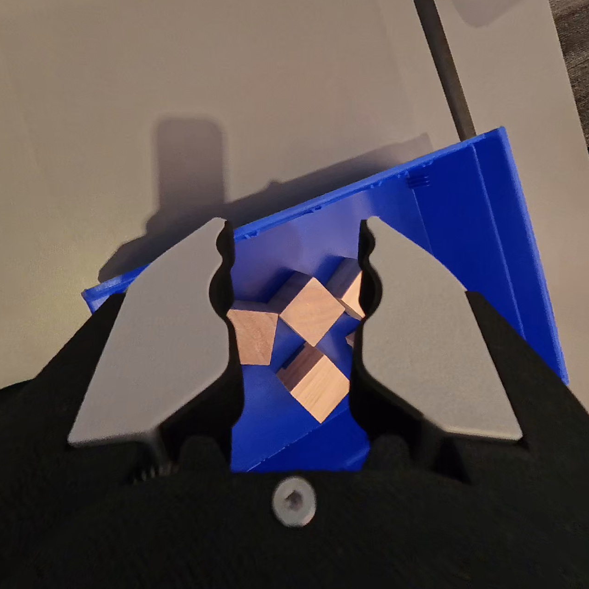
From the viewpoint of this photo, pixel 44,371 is 77 millimetres away.
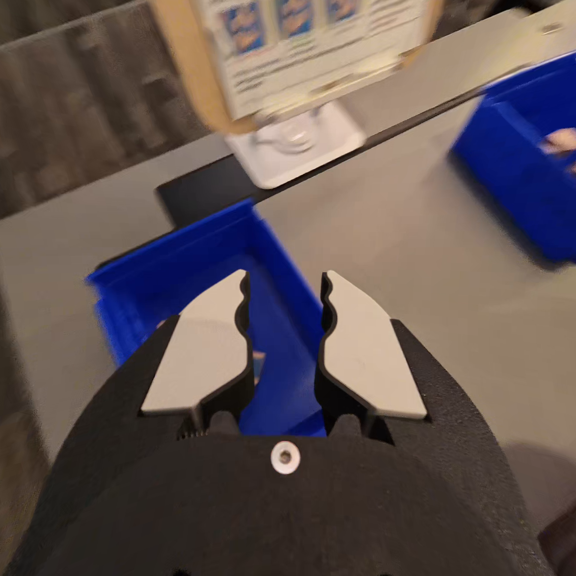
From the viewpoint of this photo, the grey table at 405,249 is 397 millimetres away.
